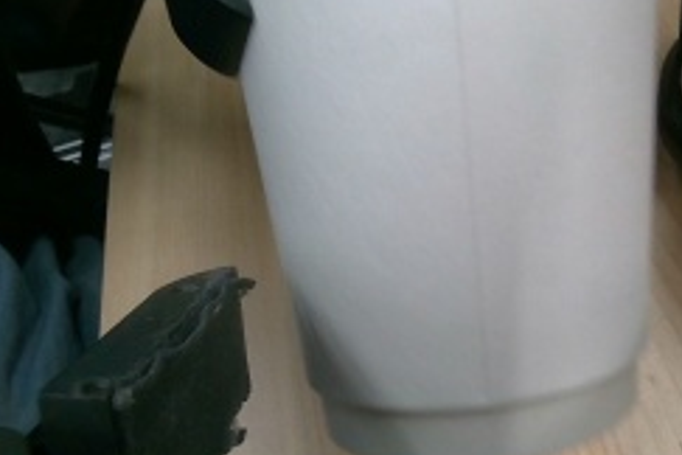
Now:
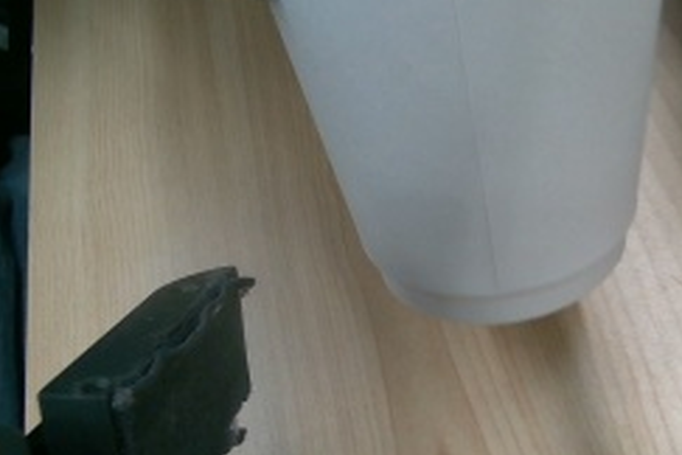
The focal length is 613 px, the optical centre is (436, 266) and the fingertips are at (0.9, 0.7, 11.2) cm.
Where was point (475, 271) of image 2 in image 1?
[466, 369]
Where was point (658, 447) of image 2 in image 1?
out of view
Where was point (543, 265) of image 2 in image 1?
[545, 365]
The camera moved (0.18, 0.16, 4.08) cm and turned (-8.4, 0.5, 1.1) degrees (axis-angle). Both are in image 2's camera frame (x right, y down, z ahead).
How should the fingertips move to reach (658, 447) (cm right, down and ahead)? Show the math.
Same point in image 1: out of view, so can't triangulate
Estimated depth ≈ 15.8 cm
Right of the camera = (x − centre x) × depth / focal length = (658 − 436) × 15.8 / 613 = 5.7 cm
Down from the camera = (y − centre y) × depth / focal length = (447 − 266) × 15.8 / 613 = 4.7 cm
Offset = (right, down, depth) − fingertips = (5.7, 4.7, 15.8) − (0.9, 0.7, 11.2) = (4.8, 4.0, 4.6) cm
Between the fingers? no
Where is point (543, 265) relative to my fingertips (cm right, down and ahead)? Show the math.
Same point in image 1: (545, 365)
Lens distortion: small
Corrected for the turn = (545, 365) rotated by (8.4, -0.5, -1.1) degrees = (539, 272)
Shift in y = 272 − 265 = 7 px, too small to triangulate
Estimated depth ≈ 12.2 cm
Right of the camera = (x − centre x) × depth / focal length = (543 − 436) × 12.2 / 613 = 2.1 cm
Down from the camera = (y − centre y) × depth / focal length = (265 − 266) × 12.2 / 613 = 0.0 cm
Offset = (right, down, depth) − fingertips = (2.1, 0.0, 12.2) − (0.9, 0.7, 11.2) = (1.2, -0.7, 1.0) cm
Between the fingers? maybe
